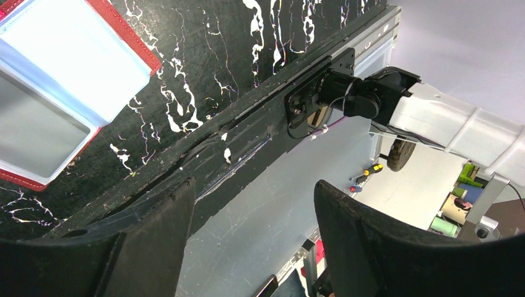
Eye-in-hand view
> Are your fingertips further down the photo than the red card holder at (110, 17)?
Yes.
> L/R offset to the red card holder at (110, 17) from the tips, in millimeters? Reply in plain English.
Relative to the jaws, the side-to-side position of the red card holder at (110, 17) is 119 millimeters to the left.
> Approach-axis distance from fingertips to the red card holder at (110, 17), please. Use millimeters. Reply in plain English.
The axial distance from the jaws to the red card holder at (110, 17) is 142 millimeters.
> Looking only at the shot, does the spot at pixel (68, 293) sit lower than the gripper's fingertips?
Yes.
